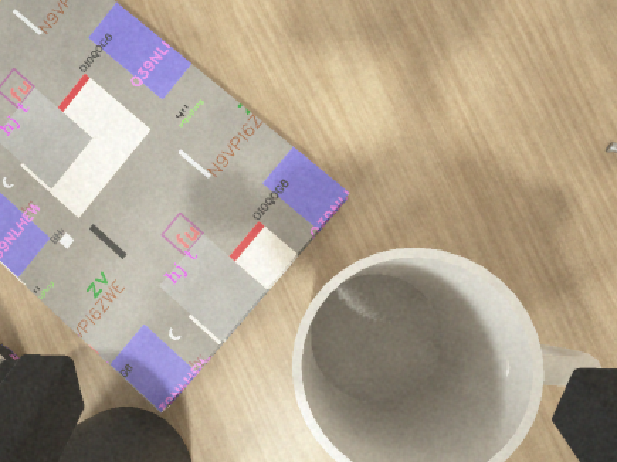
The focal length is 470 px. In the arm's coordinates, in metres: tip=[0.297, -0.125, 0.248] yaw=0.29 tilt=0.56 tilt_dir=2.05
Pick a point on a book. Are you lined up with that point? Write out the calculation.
Book: pixel (114, 177)
Spot straight below the gripper: (322, 328)
Error right in the picture ≈ -0.118 m
Error up in the picture ≈ 0.081 m
Picture right, in the arm's axes = (cos(yaw), sin(yaw)) = (cos(0.29), sin(0.29)) = (0.958, 0.286)
Picture up, in the arm's axes = (-sin(yaw), cos(yaw)) = (-0.286, 0.958)
Move = error right × picture right + error up × picture up = -0.118 × (0.958, 0.286) + 0.081 × (-0.286, 0.958) = (-0.136, 0.044) m
Goal = tip + move = (0.297, -0.125) + (-0.136, 0.044) = (0.161, -0.081) m
Distance to move = √((-0.136)² + 0.044²) = 0.143 m
Lined up (within 0.02 m)? 0.143 ≥ 0.02, so no
